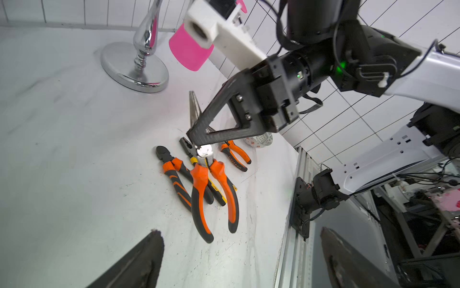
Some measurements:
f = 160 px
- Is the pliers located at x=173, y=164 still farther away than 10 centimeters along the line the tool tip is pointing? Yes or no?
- Yes.
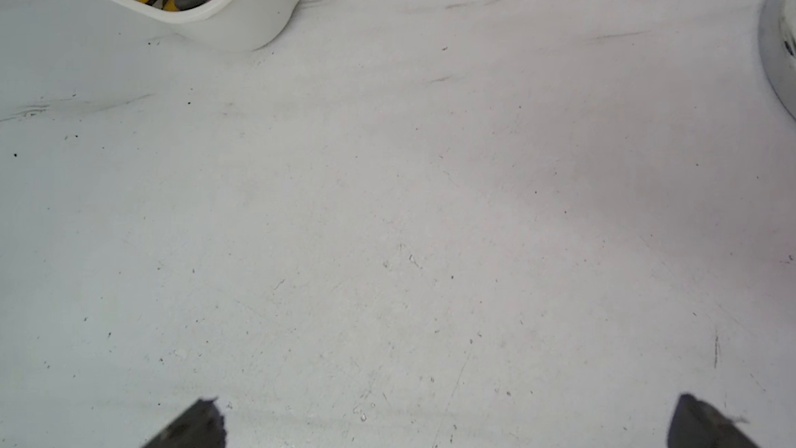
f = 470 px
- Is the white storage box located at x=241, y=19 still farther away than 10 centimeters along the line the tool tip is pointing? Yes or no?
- Yes.
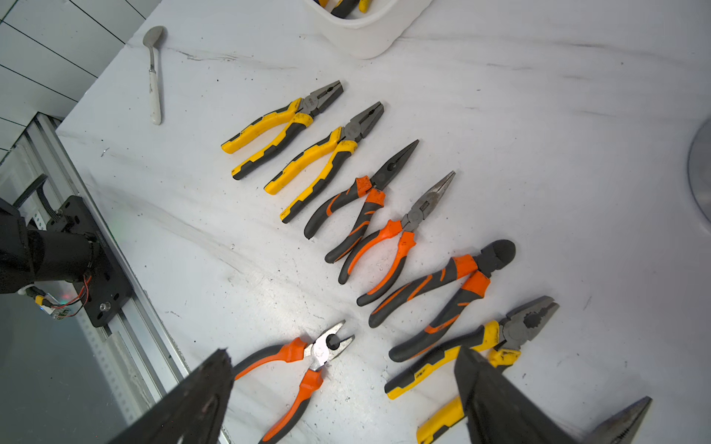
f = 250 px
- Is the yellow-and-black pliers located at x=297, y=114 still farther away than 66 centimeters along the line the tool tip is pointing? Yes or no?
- No.
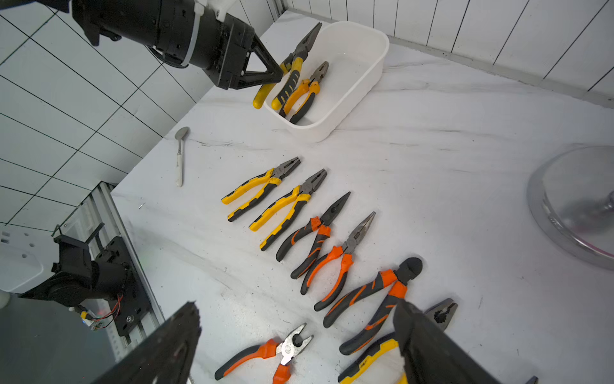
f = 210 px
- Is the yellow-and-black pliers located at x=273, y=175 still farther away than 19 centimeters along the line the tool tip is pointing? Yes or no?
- Yes.
